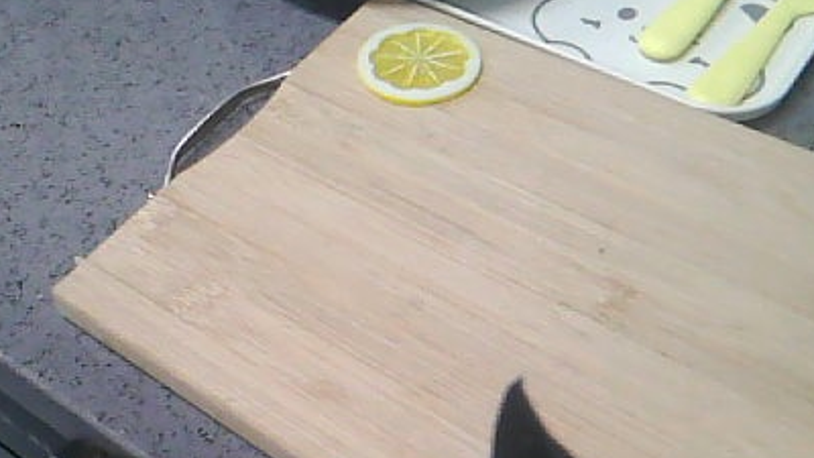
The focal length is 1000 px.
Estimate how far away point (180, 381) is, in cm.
37.7
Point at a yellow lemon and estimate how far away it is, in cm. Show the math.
Position in the image: (412, 62)
Opposite edges: (359, 64), (481, 64)
Apparent size = 481 − 359 = 122 px
True size ≈ 5.7 cm
Distance = focal length × true size / apparent size = 1000 × 5.7 / 122 = 46.7 cm
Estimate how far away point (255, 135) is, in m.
0.454
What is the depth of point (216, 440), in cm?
37.1
